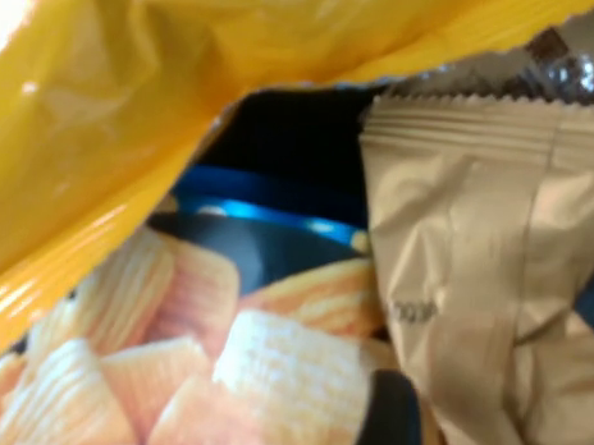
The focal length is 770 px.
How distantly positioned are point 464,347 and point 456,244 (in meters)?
0.02

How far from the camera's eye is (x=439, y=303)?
0.15 meters

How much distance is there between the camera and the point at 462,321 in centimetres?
14.9

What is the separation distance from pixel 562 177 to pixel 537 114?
0.01 m

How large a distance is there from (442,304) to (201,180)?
57 millimetres

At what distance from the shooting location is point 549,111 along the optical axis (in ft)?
0.49

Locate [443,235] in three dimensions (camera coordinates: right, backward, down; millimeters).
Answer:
(29, -150, 3)

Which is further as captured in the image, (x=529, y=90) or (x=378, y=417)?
(x=529, y=90)

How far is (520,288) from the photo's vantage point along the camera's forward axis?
14.9cm

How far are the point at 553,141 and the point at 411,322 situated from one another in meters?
0.04

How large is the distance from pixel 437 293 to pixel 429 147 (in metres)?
0.03

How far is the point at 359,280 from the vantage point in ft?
0.52

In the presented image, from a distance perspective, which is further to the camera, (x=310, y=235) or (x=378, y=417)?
(x=310, y=235)

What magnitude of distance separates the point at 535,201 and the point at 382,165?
0.098 feet

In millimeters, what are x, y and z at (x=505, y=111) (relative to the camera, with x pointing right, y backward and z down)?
(40, -150, -22)

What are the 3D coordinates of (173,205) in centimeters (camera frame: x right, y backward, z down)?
(-2.6, -16.7, -0.4)

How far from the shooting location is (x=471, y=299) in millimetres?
149

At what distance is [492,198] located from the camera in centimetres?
14.9

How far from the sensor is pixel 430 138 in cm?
15.2

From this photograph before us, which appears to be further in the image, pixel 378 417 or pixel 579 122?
pixel 579 122

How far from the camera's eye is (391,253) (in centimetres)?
15.0
